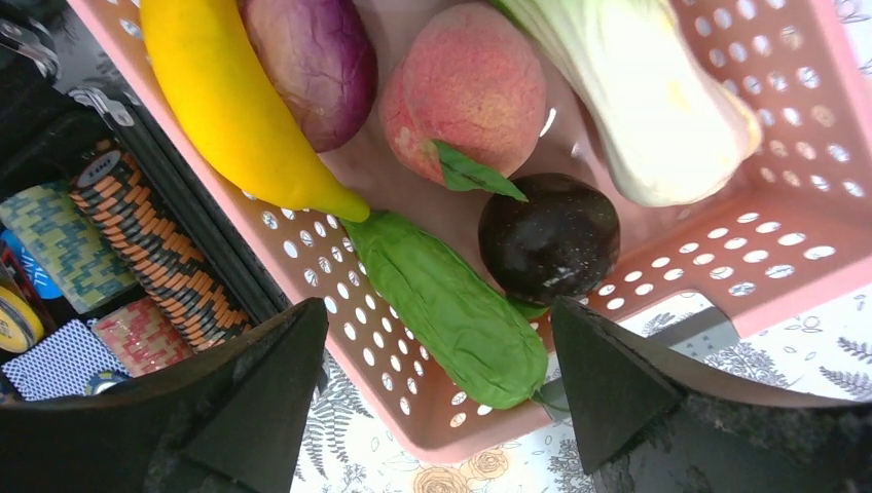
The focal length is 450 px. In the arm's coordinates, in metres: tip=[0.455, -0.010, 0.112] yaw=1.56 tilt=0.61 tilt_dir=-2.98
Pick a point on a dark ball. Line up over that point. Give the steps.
Dark ball: pixel (549, 236)
Spot straight below the gripper: (454, 255)
Gap right in the image ≈ 0.041 m
Gap up in the image ≈ 0.012 m
Image right, in the arm's axes = (cos(yaw), sin(yaw)) = (cos(1.56), sin(1.56)) = (0.011, 1.000)
Image up, in the arm's axes = (-sin(yaw), cos(yaw)) = (-1.000, 0.011)
Move = gap right × image right + gap up × image up = 0.041 × (0.011, 1.000) + 0.012 × (-1.000, 0.011) = (-0.012, 0.041) m
Target = tip + move = (0.455, -0.010) + (-0.012, 0.041) = (0.443, 0.031) m
Distance to move = √((-0.012)² + 0.041²) = 0.043 m
Lined up before moving (within 0.02 m)? 0.043 ≥ 0.02, so no
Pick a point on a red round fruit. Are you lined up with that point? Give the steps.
Red round fruit: pixel (467, 92)
Spot straight below the gripper: (454, 255)
Gap right in the image ≈ 0.006 m
Gap up in the image ≈ 0.070 m
Image right, in the arm's axes = (cos(yaw), sin(yaw)) = (cos(1.56), sin(1.56)) = (0.011, 1.000)
Image up, in the arm's axes = (-sin(yaw), cos(yaw)) = (-1.000, 0.011)
Move = gap right × image right + gap up × image up = 0.006 × (0.011, 1.000) + 0.070 × (-1.000, 0.011) = (-0.070, 0.007) m
Target = tip + move = (0.455, -0.010) + (-0.070, 0.007) = (0.385, -0.003) m
Distance to move = √((-0.070)² + 0.007²) = 0.070 m
Lined up (within 0.02 m)? 0.070 ≥ 0.02, so no
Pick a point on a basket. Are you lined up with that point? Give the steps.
Basket: pixel (720, 267)
Spot straight below the gripper: (454, 255)
Gap right in the image ≈ 0.116 m
Gap up in the image ≈ -0.002 m
Image right, in the arm's axes = (cos(yaw), sin(yaw)) = (cos(1.56), sin(1.56)) = (0.011, 1.000)
Image up, in the arm's axes = (-sin(yaw), cos(yaw)) = (-1.000, 0.011)
Move = gap right × image right + gap up × image up = 0.116 × (0.011, 1.000) + (-0.002) × (-1.000, 0.011) = (0.003, 0.116) m
Target = tip + move = (0.455, -0.010) + (0.003, 0.116) = (0.458, 0.106) m
Distance to move = √(0.003² + 0.116²) = 0.116 m
Lined up (within 0.02 m)? 0.116 ≥ 0.02, so no
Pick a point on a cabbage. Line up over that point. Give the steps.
Cabbage: pixel (638, 103)
Spot straight below the gripper: (454, 255)
Gap right in the image ≈ 0.071 m
Gap up in the image ≈ 0.067 m
Image right, in the arm's axes = (cos(yaw), sin(yaw)) = (cos(1.56), sin(1.56)) = (0.011, 1.000)
Image up, in the arm's axes = (-sin(yaw), cos(yaw)) = (-1.000, 0.011)
Move = gap right × image right + gap up × image up = 0.071 × (0.011, 1.000) + 0.067 × (-1.000, 0.011) = (-0.066, 0.072) m
Target = tip + move = (0.455, -0.010) + (-0.066, 0.072) = (0.389, 0.062) m
Distance to move = √((-0.066)² + 0.072²) = 0.098 m
Lined up before moving (within 0.02 m)? 0.098 ≥ 0.02, so no
